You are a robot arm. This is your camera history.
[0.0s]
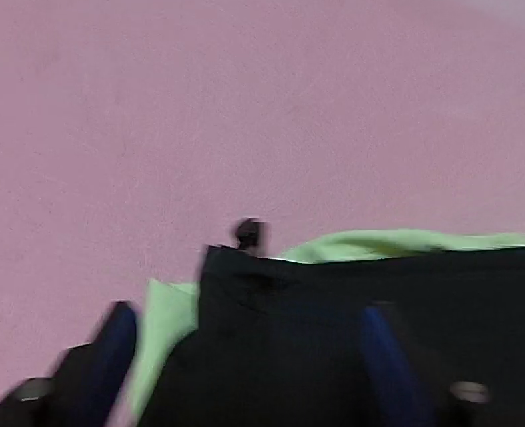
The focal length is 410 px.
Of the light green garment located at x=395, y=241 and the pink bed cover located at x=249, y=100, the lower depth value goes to the light green garment.
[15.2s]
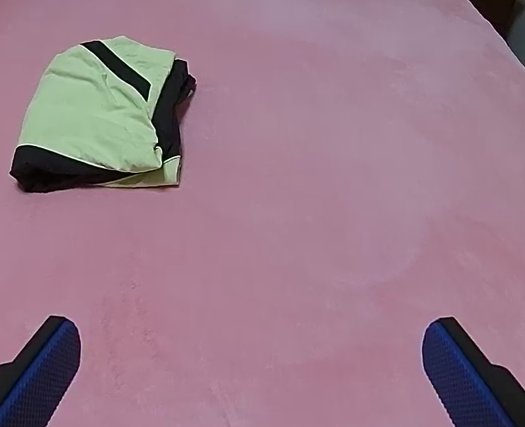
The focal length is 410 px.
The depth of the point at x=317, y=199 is 64 cm.
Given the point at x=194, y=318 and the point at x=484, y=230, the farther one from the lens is the point at x=484, y=230.
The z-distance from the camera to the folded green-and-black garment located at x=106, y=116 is 67 cm.
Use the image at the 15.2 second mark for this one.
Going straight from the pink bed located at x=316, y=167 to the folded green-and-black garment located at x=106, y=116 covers 37 cm.
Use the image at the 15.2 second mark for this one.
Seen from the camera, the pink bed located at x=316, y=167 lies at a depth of 68 cm.
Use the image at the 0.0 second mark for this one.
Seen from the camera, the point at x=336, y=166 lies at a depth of 31 cm.
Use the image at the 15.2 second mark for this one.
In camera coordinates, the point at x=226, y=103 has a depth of 76 cm.
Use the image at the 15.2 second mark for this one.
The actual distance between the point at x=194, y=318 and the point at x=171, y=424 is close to 14 cm.
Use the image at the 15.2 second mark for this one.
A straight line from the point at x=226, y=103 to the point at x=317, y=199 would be 27 cm long.
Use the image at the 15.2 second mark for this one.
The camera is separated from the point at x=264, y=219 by 62 cm.
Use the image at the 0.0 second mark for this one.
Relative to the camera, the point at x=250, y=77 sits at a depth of 37 cm.
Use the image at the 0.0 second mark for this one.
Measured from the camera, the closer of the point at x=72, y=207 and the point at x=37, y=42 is the point at x=72, y=207.
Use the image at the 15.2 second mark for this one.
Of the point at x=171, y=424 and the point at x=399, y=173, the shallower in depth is the point at x=171, y=424.
